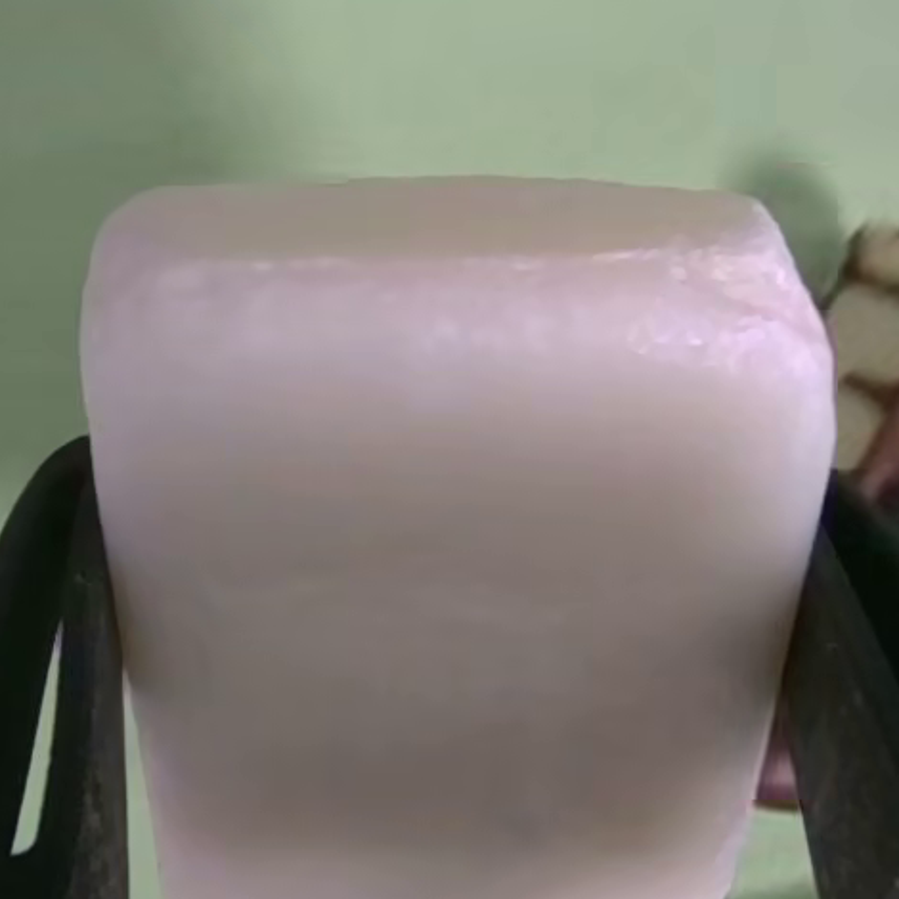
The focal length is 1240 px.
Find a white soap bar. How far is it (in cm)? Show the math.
Location: (444, 586)
Edge pixels: (117, 603), (801, 582)
Size in the image = √((801 - 117)² + (603 - 582)²) = 684 px
Real size ≈ 6.3 cm
Distance from the camera = focal length × real size / size in the image = 1240 × 6.3 / 684 = 11.4 cm
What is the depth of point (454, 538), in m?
0.109
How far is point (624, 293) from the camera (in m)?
0.103
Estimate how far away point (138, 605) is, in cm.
11.4
